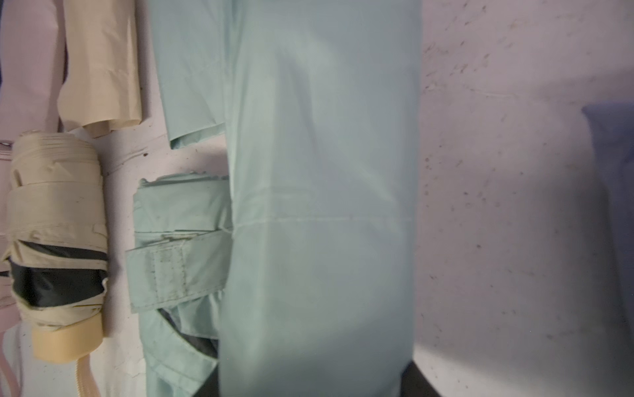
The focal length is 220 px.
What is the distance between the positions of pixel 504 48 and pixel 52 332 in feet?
1.065

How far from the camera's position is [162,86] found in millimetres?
163

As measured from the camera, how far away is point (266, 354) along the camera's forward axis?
0.061 meters

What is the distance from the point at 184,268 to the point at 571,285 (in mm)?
184

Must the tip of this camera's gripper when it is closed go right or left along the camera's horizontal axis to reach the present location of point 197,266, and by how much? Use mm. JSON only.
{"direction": "left", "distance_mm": 62}

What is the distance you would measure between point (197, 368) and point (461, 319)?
137 mm

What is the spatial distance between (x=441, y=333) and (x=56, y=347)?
0.251 metres

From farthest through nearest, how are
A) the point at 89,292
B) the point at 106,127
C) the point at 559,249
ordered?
the point at 106,127
the point at 89,292
the point at 559,249

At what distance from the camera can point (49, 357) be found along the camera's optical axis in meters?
0.156

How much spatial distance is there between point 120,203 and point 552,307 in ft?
0.950

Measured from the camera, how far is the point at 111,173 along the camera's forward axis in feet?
0.638

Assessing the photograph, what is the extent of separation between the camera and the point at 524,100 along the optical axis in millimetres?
110

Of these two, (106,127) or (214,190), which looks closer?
(214,190)

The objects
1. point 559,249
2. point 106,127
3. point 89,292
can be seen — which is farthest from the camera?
point 106,127

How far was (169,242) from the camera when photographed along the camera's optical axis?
0.387 ft

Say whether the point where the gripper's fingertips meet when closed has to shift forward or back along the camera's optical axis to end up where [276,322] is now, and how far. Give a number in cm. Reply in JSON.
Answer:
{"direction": "back", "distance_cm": 3.2}

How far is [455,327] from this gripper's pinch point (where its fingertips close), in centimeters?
7.3

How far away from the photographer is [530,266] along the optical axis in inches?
4.10

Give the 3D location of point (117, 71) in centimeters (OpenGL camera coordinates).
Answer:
(-15.3, 9.1, -17.4)

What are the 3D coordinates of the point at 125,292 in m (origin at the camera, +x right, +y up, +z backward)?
(-0.152, -0.073, -0.180)

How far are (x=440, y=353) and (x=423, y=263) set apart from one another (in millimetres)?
42

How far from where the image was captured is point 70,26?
185 millimetres

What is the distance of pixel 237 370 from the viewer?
0.064 m

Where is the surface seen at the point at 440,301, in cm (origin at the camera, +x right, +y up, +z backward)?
(6.6, -5.0, -11.4)

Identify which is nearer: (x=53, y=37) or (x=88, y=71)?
(x=88, y=71)

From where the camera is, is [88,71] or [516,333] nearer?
[516,333]

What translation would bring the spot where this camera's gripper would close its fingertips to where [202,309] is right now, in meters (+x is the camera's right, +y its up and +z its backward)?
(-0.059, -0.005, -0.022)
